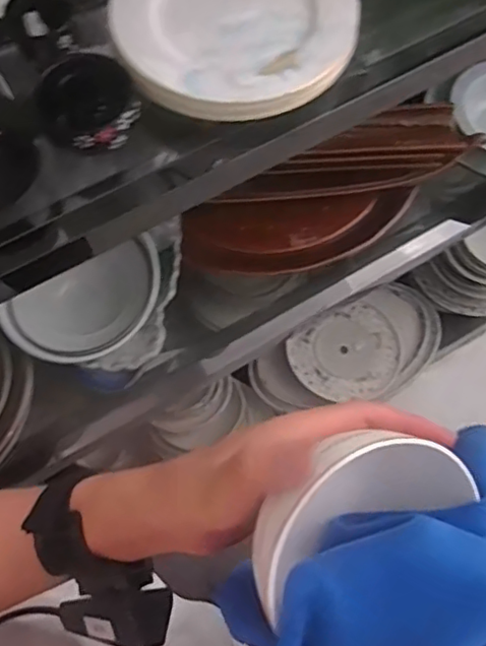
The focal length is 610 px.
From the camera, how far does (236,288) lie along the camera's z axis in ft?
3.12

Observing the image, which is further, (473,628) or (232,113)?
(232,113)

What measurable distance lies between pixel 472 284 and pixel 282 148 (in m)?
0.74

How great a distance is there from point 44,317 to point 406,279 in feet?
2.85

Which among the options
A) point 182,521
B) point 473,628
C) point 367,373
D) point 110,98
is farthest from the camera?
point 367,373

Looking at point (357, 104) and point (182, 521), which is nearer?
point (182, 521)

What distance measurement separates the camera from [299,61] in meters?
0.62

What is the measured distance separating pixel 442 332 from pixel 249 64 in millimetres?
933

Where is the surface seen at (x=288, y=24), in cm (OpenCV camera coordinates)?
(4.9, -32.7, 65.5)

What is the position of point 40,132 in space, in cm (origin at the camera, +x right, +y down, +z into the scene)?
(-21.0, -19.8, 61.4)

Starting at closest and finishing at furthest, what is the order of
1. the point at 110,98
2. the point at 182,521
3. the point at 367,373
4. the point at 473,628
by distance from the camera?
the point at 473,628 → the point at 182,521 → the point at 110,98 → the point at 367,373

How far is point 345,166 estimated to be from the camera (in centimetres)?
91.4

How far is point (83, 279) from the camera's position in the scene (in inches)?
33.10

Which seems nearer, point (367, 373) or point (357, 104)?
point (357, 104)

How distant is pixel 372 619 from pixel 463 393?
1332mm

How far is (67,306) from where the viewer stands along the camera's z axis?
0.81m

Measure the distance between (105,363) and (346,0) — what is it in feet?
1.80

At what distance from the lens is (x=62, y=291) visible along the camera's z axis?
826mm

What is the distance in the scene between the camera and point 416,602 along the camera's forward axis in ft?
0.73

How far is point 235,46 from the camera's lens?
0.64 metres

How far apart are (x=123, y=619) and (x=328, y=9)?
61.7cm

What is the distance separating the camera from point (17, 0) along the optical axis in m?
0.63

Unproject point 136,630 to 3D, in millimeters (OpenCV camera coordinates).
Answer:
(-59, 168, 337)
